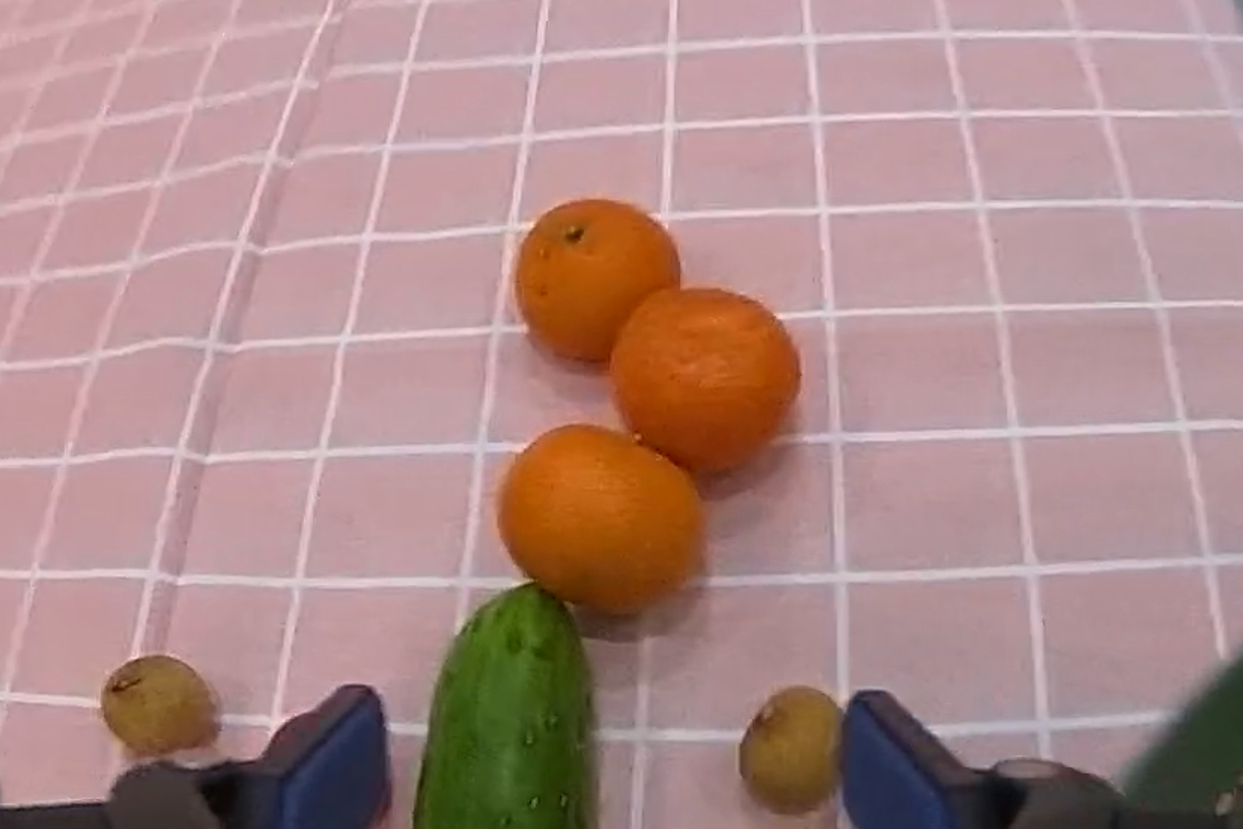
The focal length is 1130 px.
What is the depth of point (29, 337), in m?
0.352
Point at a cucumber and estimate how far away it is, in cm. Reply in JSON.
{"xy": [501, 799], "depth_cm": 21.9}
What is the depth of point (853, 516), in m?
0.274
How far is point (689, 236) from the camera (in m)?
0.325
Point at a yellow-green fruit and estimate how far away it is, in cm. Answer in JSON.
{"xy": [160, 704], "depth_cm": 25.6}
